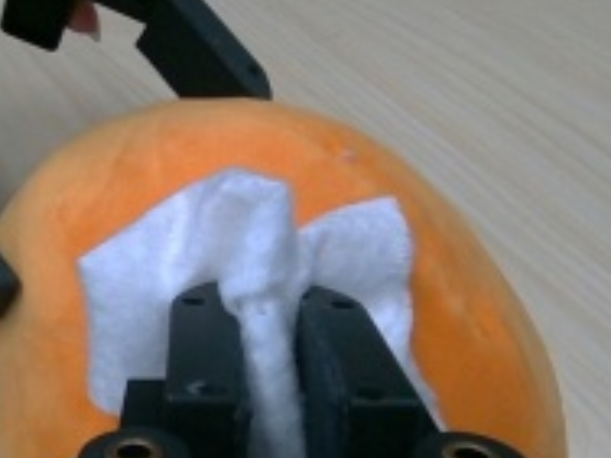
Question: So which is further, pixel (372,53) or the orange plush ball at (479,339)? Answer in JSON.
Answer: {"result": "pixel (372,53)"}

Question: Is the separation between pixel (21,177) and the camera under 13 cm? Answer in JSON.
Answer: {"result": false}

Question: does the camera sit more than 4 cm from pixel (297,378)
Answer in JSON.
Answer: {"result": true}

Question: Of pixel (92,177) and pixel (346,300), is the latter farther from the camera? Answer in JSON.
Answer: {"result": false}

Question: From the camera, how far is the white wipe at (219,248), in centimetres? Answer in JSON.
Answer: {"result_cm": 10.3}

